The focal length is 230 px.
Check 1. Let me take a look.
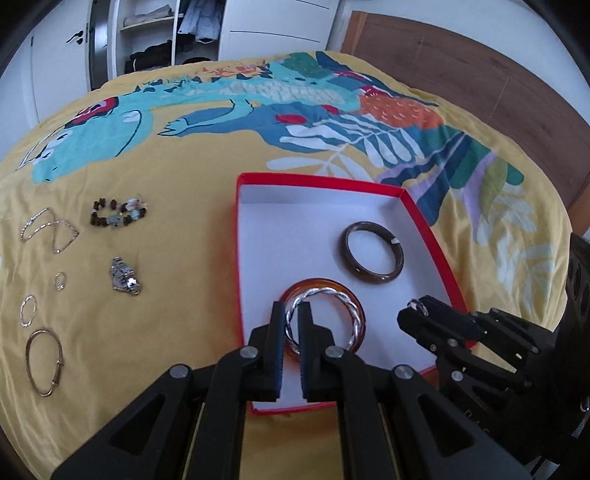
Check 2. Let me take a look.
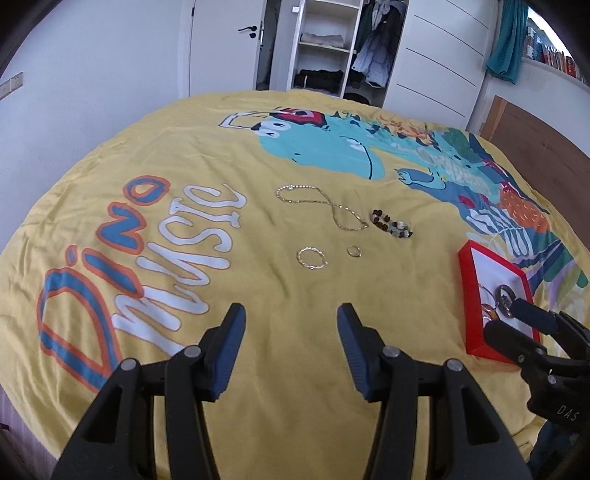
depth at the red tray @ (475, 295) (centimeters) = 25.3
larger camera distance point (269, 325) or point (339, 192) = point (339, 192)
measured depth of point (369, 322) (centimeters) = 24.3
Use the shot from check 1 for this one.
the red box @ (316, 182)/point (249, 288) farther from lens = red box @ (316, 182)
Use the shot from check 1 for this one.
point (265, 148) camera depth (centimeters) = 30.7
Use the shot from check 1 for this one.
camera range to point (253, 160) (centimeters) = 28.5
